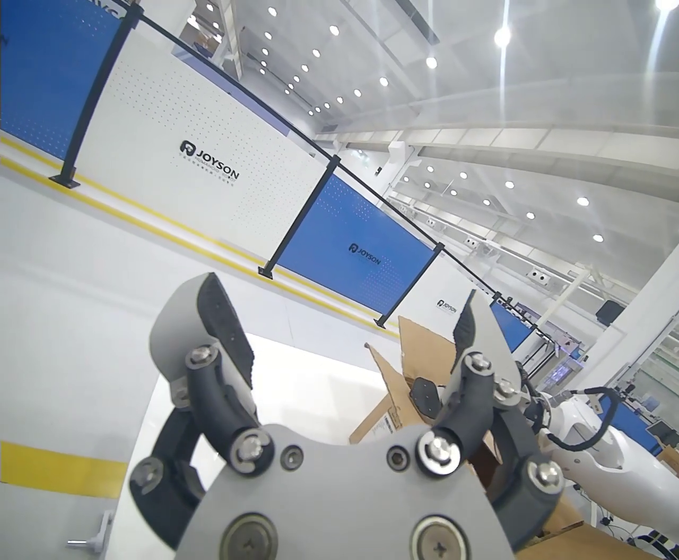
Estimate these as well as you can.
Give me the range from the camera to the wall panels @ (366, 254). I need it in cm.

252.0 centimeters

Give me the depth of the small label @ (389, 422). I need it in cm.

39.6 centimeters

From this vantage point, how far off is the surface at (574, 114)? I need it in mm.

5979 millimeters

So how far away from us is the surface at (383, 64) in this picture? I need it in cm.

821.7 centimeters

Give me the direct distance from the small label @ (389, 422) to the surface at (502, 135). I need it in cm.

973.7 centimeters

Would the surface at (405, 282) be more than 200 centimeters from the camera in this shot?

yes

